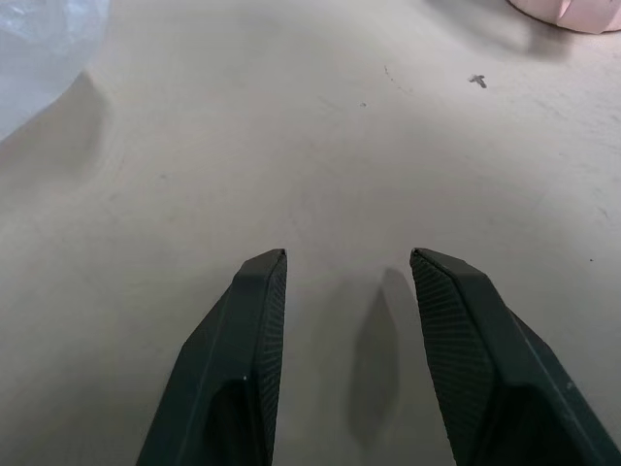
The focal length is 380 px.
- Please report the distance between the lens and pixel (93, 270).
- 4.0 inches.
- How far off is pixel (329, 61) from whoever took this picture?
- 6.3 inches.
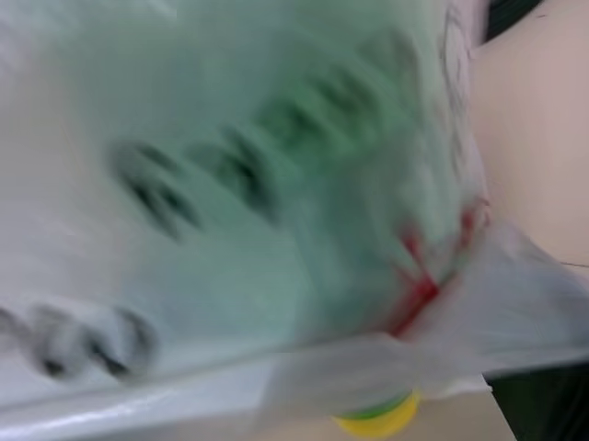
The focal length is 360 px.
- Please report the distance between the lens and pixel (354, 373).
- 3.4 inches.
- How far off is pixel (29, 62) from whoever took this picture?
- 3.3 inches.
